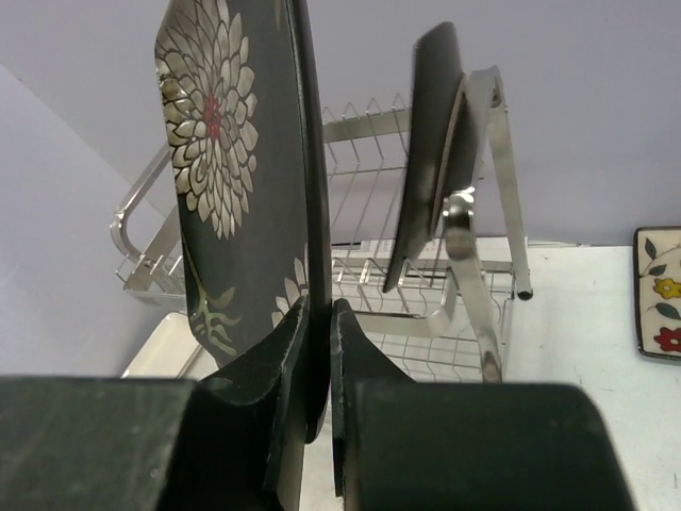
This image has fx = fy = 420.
What's the depth to pixel (494, 445)?
About 31 mm
Locate a dark floral square plate with one point.
(241, 160)
